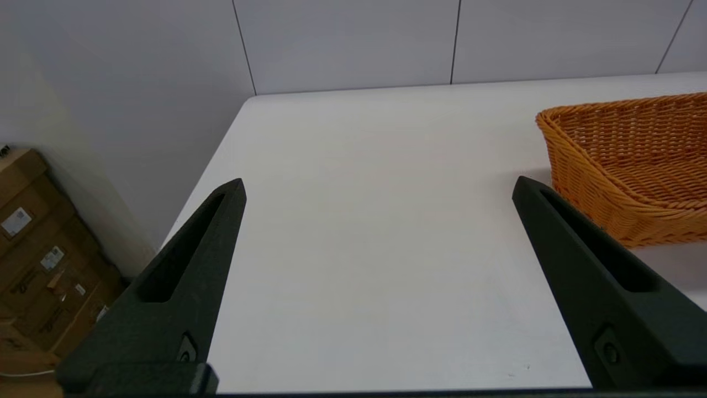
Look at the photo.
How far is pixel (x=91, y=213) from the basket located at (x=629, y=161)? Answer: 1.279 meters
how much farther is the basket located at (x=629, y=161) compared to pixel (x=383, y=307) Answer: 0.121 meters
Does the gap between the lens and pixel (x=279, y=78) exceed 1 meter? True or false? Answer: false
